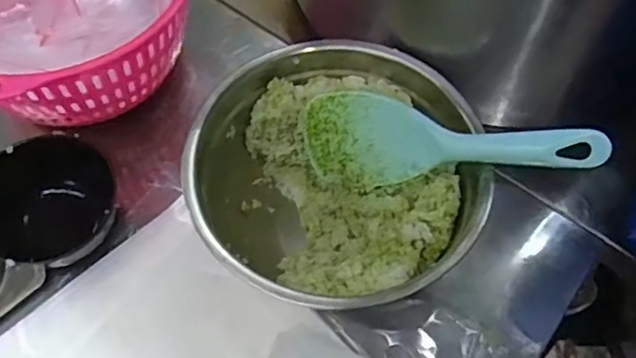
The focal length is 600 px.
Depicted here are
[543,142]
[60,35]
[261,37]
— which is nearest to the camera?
[543,142]

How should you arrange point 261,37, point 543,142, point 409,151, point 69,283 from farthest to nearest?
point 261,37 > point 69,283 > point 409,151 > point 543,142

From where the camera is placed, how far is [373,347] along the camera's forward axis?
423 mm

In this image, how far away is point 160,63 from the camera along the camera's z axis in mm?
461

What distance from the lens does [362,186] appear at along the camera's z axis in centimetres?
44.0

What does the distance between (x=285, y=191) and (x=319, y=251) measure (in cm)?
6.2

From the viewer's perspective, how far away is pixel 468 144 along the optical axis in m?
0.385

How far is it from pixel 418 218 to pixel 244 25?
0.281 metres

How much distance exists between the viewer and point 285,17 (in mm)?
584

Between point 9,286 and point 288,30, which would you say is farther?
point 288,30

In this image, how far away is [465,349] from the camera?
416 millimetres

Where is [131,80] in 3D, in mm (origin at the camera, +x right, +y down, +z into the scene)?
(-138, -73, 446)

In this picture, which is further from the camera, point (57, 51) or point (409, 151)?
point (57, 51)

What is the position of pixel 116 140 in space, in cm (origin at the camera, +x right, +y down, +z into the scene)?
(-17.5, -3.3, 52.3)

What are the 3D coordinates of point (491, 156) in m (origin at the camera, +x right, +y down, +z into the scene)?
(0.109, -0.014, 0.379)

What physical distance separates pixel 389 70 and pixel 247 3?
0.210 meters

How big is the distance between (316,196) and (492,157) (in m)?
0.139

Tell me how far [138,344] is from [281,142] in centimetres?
17.8

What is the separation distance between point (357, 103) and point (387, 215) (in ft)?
0.267

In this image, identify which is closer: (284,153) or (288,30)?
(284,153)

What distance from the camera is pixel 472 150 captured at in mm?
385

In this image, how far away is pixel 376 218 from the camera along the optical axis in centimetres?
43.2

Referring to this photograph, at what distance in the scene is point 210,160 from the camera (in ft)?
1.346
